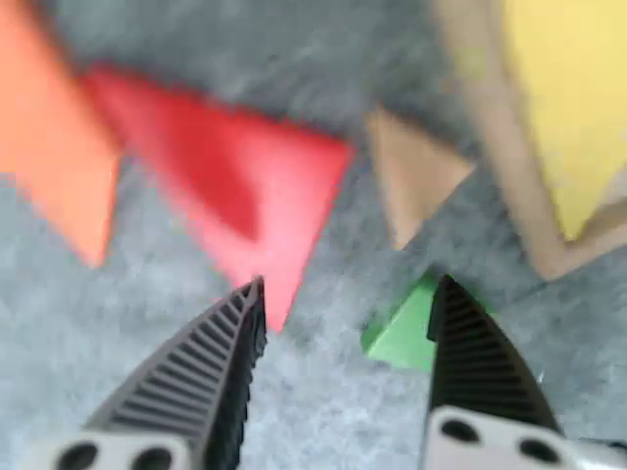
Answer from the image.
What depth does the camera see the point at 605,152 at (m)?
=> 0.126 m
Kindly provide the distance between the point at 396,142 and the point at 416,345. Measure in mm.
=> 80 mm
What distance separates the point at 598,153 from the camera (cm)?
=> 12.6 cm
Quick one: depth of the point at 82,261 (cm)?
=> 13.6 cm
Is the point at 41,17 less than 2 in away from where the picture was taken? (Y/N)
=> N
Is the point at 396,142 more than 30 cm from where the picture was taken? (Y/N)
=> N
